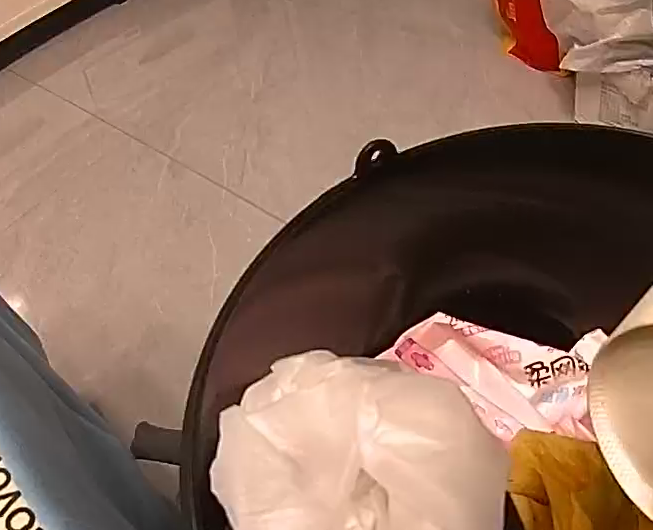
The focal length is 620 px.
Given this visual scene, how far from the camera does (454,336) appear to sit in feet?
0.78

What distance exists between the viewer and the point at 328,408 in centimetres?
10.2

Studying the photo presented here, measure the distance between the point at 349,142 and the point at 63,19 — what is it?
1.25 m

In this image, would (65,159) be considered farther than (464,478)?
Yes

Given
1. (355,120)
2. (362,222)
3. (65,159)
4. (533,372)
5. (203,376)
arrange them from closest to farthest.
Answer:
(203,376), (362,222), (533,372), (355,120), (65,159)

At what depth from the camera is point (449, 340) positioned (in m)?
0.24

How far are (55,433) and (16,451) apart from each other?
3.9cm

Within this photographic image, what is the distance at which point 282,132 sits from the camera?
1.03 metres

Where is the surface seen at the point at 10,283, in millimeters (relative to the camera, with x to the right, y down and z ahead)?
(-510, 14, 902)

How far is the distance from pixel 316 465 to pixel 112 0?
202.1 cm

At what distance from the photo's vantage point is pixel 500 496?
0.10m

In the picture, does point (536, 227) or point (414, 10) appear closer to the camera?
point (536, 227)

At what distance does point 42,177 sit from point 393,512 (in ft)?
3.88

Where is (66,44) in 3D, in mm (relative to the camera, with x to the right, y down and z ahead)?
(-762, -666, 1616)

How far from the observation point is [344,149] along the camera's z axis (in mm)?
965

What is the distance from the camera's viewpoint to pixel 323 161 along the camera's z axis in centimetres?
95.1

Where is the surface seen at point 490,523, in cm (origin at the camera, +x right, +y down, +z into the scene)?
(2.7, 4.2, 9.2)

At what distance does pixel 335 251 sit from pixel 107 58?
4.845ft

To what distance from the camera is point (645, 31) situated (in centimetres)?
69.8

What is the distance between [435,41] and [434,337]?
109.4 centimetres

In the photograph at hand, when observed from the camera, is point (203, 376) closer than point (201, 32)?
Yes

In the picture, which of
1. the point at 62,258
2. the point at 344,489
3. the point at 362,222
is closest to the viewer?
the point at 344,489

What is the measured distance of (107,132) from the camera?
1.16 metres
